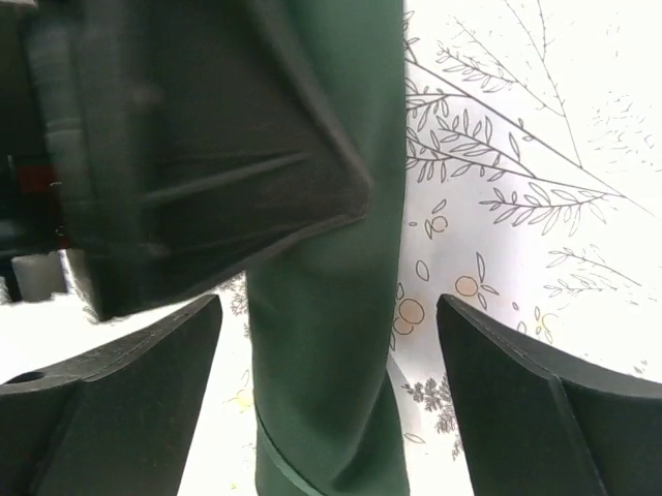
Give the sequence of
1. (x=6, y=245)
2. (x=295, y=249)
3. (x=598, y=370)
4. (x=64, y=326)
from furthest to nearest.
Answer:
(x=64, y=326), (x=295, y=249), (x=598, y=370), (x=6, y=245)

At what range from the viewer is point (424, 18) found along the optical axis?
0.454ft

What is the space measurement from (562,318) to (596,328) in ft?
0.039

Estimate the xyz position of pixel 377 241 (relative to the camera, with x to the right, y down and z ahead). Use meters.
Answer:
(0.016, -0.004, 0.140)

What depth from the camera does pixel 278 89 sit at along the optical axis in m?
0.088

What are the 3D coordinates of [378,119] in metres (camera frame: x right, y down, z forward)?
(0.016, -0.044, 0.135)

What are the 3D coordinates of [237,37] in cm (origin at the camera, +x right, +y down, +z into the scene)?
(-1.8, -4.1, 7.7)

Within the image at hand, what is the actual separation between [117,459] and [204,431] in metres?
0.146

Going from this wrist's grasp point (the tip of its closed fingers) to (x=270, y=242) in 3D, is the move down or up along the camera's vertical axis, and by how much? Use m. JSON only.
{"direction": "up", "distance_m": 0.022}

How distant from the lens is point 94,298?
0.069 metres

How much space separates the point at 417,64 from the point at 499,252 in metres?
0.074

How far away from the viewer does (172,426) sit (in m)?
0.106

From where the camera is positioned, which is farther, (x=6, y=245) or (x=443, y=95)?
(x=443, y=95)

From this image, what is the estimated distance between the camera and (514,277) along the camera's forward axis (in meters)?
0.151

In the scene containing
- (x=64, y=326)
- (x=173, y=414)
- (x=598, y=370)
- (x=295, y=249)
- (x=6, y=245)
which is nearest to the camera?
(x=6, y=245)

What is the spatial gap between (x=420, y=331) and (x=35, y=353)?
0.731 feet

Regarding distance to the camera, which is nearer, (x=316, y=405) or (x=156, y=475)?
(x=156, y=475)

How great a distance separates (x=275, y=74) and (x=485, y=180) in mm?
91

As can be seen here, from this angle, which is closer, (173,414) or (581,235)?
(173,414)

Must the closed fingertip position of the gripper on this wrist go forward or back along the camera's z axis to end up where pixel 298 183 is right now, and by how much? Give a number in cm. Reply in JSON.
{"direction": "back", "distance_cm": 4.6}

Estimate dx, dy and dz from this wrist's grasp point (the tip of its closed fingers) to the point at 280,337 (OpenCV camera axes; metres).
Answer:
(-0.016, 0.010, -0.011)

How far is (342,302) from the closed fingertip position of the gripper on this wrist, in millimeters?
15

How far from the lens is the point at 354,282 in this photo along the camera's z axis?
0.136m

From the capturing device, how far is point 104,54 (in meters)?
0.054

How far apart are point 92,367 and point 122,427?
1.4cm

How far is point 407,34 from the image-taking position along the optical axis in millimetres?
141

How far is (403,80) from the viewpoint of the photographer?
0.470 ft
